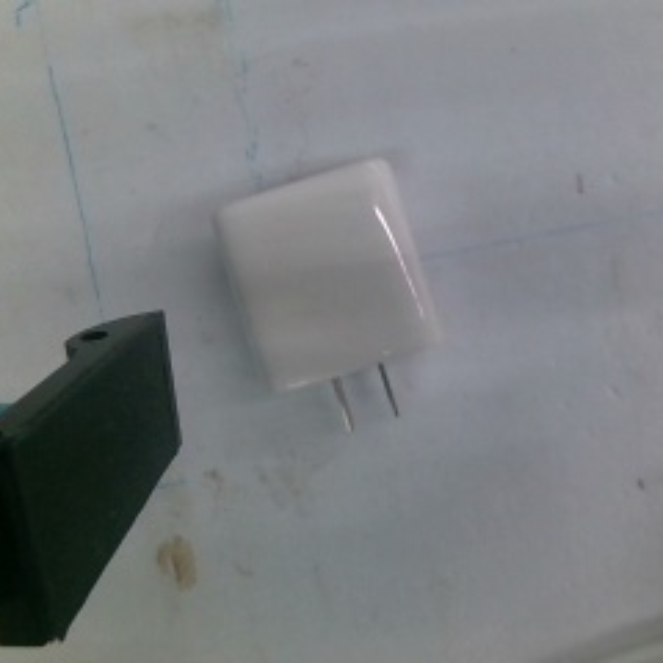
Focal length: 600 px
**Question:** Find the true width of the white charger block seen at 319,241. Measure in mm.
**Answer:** about 45 millimeters

